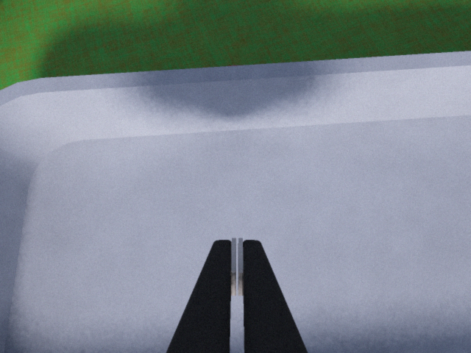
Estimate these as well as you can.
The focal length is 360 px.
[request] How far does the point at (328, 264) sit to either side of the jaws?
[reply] From here, 4.5 cm to the right.
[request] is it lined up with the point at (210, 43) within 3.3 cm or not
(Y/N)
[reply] N
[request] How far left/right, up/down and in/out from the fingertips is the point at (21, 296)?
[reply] Should be 10.3 cm to the left, 5.5 cm down and 3.4 cm forward.
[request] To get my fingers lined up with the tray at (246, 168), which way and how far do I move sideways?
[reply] 0.5 cm to the right, approximately.
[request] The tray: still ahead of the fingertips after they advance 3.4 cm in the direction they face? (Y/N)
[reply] Y
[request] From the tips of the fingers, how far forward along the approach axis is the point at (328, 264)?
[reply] 4.4 cm forward.
